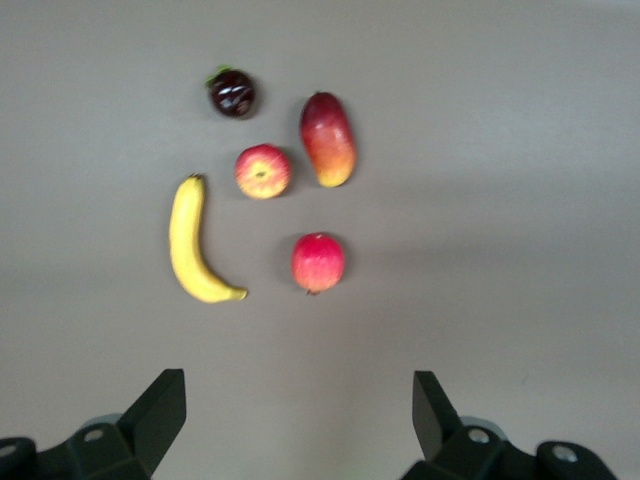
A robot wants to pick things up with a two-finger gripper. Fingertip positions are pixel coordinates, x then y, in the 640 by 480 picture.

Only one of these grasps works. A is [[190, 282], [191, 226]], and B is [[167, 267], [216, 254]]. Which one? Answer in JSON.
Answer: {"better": "B", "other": "too_narrow"}

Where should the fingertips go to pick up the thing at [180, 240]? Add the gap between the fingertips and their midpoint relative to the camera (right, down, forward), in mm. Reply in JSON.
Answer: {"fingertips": [[167, 270], [213, 239]], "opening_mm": 86, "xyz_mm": [-196, 16, 573]}

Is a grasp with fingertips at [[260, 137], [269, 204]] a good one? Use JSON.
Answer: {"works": true}

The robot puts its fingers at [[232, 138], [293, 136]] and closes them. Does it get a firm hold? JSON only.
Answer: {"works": false, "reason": "slips"}

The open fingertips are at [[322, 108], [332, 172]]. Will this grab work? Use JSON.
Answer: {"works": false, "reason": "too_narrow"}

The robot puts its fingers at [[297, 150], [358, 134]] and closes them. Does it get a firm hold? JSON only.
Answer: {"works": true}

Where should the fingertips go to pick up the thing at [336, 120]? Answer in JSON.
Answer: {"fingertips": [[298, 151], [357, 129]]}

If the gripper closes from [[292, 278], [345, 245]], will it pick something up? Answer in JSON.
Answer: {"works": true}

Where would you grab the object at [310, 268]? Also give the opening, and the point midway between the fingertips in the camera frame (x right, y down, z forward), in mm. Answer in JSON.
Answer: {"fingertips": [[285, 261], [349, 260]], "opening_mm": 90, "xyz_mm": [-8, 23, 550]}

